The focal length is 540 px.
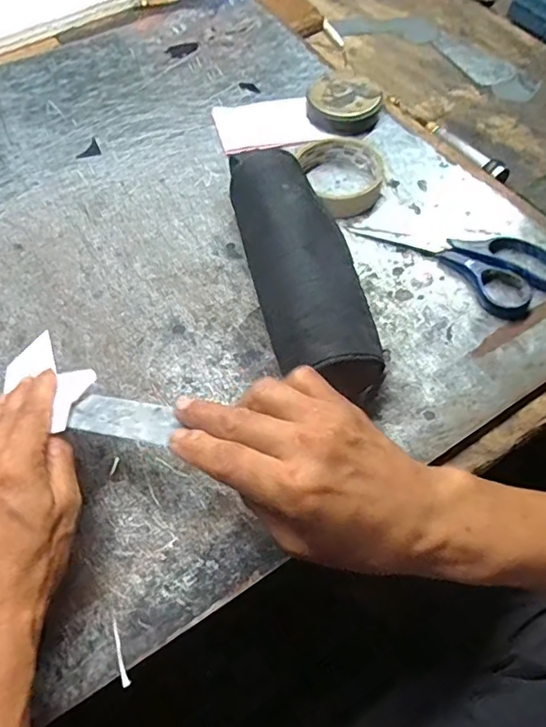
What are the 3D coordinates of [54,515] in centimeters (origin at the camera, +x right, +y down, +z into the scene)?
(-12.3, 8.5, 29.8)

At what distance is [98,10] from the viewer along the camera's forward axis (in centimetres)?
66.6

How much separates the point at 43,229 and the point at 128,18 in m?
0.366

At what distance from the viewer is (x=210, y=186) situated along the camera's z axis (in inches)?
20.44

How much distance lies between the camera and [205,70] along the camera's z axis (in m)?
0.614

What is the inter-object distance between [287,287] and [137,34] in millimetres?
463

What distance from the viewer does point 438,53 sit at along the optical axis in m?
0.670

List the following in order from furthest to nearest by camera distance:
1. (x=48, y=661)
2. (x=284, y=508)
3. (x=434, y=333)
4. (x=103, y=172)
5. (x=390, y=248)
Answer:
(x=103, y=172) > (x=390, y=248) > (x=434, y=333) > (x=48, y=661) > (x=284, y=508)

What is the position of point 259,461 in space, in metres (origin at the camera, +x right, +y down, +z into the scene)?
(-0.007, 0.048, 0.263)

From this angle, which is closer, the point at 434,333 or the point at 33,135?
the point at 434,333

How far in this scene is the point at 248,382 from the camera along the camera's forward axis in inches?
16.20

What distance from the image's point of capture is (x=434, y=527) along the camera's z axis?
269 millimetres

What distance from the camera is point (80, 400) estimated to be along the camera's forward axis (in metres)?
0.345

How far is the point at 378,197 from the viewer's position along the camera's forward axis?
0.507m

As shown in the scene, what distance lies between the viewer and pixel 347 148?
0.527 m

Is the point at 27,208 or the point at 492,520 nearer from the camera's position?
the point at 492,520

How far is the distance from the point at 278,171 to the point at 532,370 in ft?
0.812

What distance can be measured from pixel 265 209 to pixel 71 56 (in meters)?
0.384

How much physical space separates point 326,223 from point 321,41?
0.400m

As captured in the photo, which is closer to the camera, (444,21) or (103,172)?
(103,172)

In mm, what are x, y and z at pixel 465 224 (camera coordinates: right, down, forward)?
(172, -124, 483)

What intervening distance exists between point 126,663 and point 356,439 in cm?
19.2

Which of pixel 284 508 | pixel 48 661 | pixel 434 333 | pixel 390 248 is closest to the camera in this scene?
pixel 284 508
